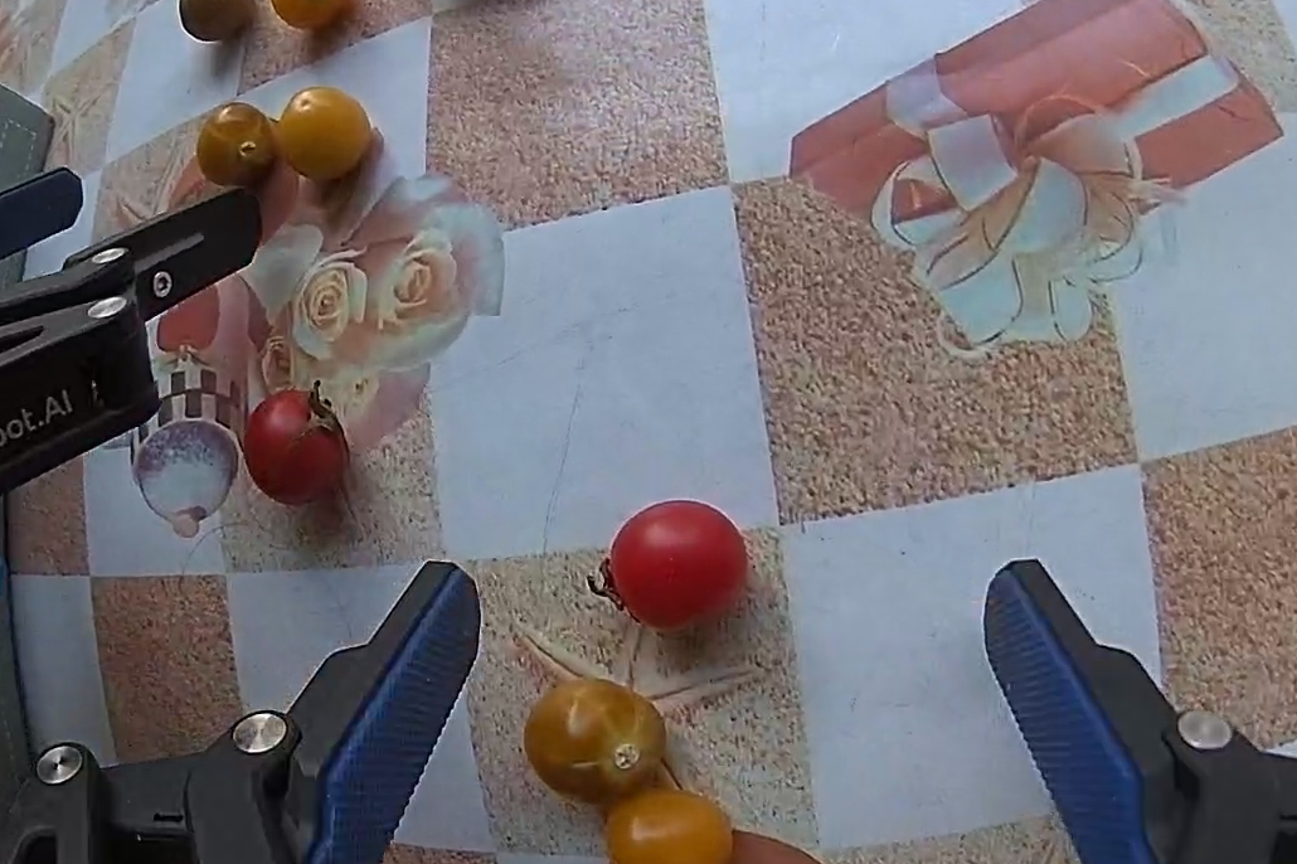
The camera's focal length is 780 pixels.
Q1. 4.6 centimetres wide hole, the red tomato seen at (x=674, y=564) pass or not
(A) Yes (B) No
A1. (A)

